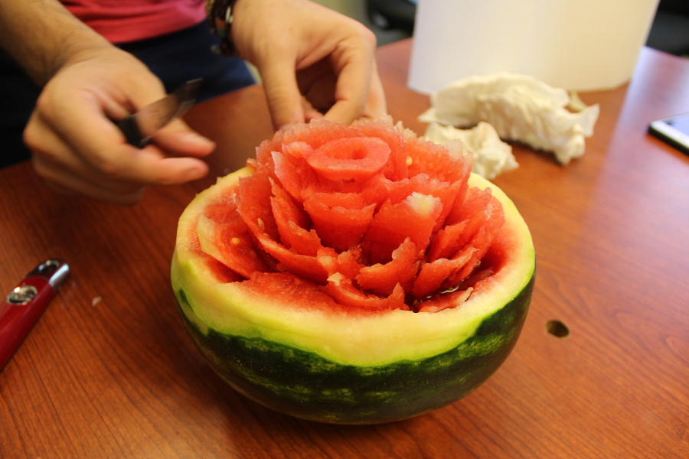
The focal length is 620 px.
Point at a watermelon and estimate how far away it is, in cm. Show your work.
Pixel: (352, 272)
Edges: (171, 269), (533, 278)
Apparent size = sqrt((533 - 171)**2 + (278 - 269)**2) = 362 px
Physical size ~ 20.9 cm
Distance = focal length * physical size / apparent size = 620 * 20.9 / 362 = 35.8 cm
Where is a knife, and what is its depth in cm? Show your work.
Pixel: (158, 114)
Edges: (125, 137), (200, 81)
Apparent size = sqrt((200 - 125)**2 + (137 - 81)**2) = 94 px
Physical size ~ 6.5 cm
Distance = focal length * physical size / apparent size = 620 * 6.5 / 94 = 42.9 cm
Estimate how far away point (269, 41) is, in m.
0.529
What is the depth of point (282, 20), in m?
0.542
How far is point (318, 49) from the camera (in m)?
0.563
